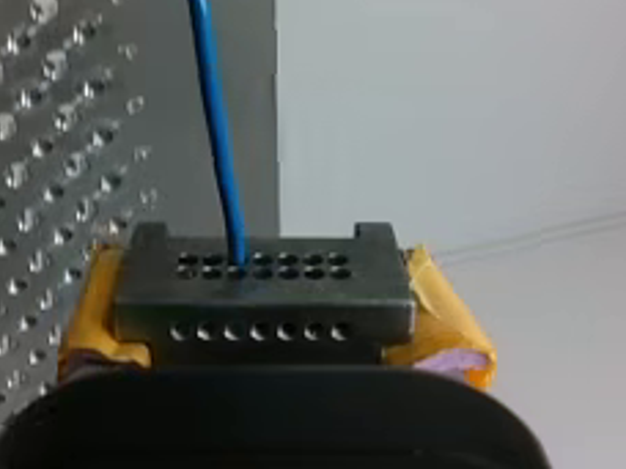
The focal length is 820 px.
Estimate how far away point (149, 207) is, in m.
0.304
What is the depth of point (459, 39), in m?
1.118
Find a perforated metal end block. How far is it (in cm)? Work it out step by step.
Position in the image: (314, 305)
Edge pixels: (116, 294), (410, 294)
Span in pixels = 410 − 116 = 294 px
True span ≈ 4.0 cm
Distance = focal length × true span / span in pixels = 820 × 4.0 / 294 = 11.2 cm
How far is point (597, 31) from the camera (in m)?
1.168
